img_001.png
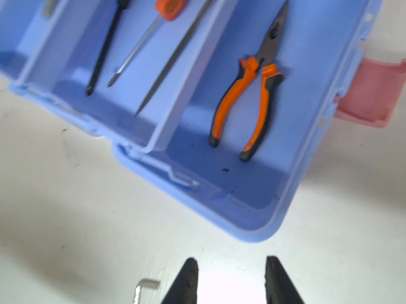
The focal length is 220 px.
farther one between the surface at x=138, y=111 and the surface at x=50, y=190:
The surface at x=50, y=190.
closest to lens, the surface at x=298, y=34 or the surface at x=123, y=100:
The surface at x=123, y=100.
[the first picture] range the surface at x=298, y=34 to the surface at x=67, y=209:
12.9 inches.
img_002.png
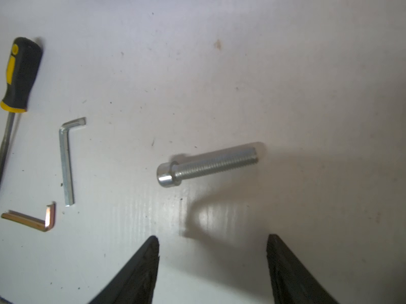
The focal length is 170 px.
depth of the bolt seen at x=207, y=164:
4.2 inches.
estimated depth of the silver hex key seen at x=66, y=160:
5.8 inches.
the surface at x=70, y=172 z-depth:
5.8 inches.
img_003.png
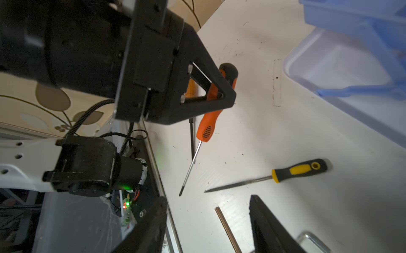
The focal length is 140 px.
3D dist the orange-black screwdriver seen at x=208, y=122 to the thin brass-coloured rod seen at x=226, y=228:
5.9 inches.
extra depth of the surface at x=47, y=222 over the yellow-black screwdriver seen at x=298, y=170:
12.8 inches.
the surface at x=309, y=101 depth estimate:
8.1 inches.
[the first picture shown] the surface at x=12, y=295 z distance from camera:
11.7 inches.
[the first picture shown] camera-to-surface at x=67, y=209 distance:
11.4 inches.
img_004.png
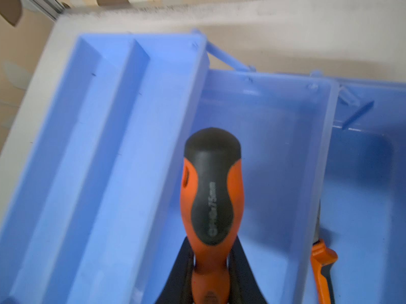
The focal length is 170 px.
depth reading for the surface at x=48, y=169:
5.9 inches.
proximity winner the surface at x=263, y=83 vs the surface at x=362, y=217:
The surface at x=263, y=83.
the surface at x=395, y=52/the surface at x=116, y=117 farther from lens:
The surface at x=395, y=52.
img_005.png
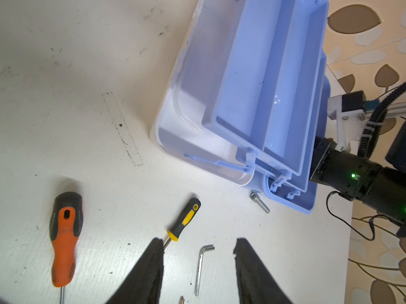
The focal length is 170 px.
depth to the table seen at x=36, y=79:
6.5 inches.
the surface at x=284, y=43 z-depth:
7.1 inches.
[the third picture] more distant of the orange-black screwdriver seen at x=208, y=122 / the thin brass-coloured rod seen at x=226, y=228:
The thin brass-coloured rod.
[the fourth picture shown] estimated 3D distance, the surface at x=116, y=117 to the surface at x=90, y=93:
2.2 inches.
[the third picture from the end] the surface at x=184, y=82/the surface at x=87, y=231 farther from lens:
The surface at x=87, y=231.
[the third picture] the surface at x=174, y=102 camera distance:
4.1 inches.
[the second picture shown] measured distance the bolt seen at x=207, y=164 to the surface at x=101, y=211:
3.7 inches.
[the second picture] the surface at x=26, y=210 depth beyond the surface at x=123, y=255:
1.4 inches.
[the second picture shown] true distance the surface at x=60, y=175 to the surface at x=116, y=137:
2.7 inches.
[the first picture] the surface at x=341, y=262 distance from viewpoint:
7.3 inches.
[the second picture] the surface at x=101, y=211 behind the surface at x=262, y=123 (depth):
1.7 inches.
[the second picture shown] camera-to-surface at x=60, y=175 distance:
6.0 inches.
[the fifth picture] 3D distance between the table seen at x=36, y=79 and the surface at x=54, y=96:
0.8 inches.
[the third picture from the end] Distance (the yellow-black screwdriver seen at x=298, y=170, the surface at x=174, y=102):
6.6 inches.
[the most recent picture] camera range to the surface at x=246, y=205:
12.7 inches.
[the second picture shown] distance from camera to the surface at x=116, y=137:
5.1 inches.
